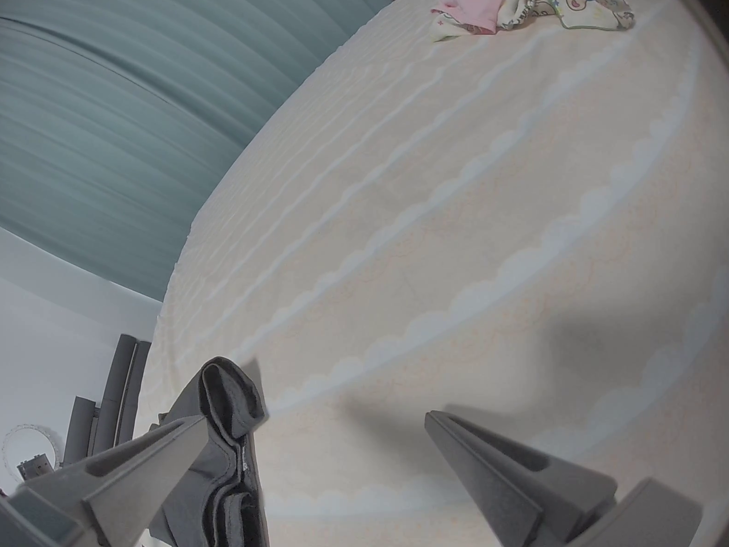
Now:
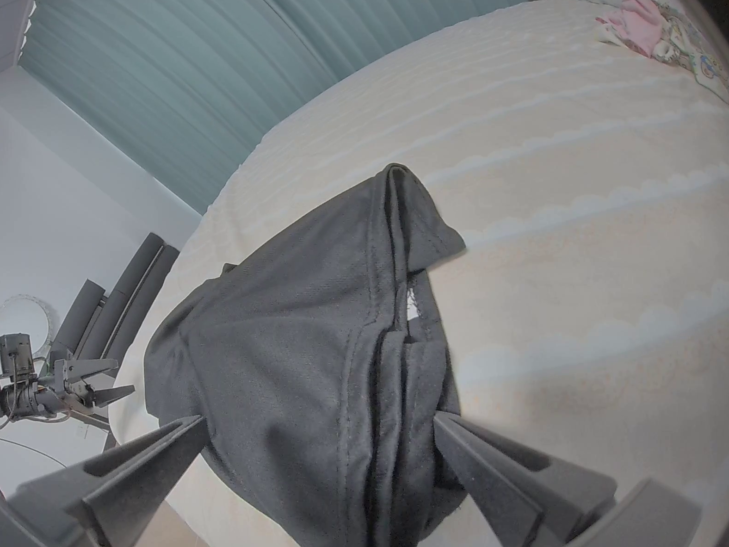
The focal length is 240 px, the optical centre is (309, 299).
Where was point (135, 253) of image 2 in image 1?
[113, 359]
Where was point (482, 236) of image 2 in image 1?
[275, 405]
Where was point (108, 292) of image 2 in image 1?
[98, 403]
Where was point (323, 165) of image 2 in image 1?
[213, 295]
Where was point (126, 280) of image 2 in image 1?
[112, 387]
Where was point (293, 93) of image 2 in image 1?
[208, 171]
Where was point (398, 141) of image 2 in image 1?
[250, 273]
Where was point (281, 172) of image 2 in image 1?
[195, 291]
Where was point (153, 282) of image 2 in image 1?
[138, 381]
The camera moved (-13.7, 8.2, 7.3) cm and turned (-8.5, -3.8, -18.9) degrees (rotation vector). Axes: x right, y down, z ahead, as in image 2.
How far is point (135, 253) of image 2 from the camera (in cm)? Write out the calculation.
Same point in image 1: (113, 359)
Lens distortion: too large to triangulate
Estimated depth ≈ 169.9 cm
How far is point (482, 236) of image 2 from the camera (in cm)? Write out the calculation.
Same point in image 1: (275, 405)
Lens distortion: too large to triangulate
Estimated depth ≈ 11.9 cm
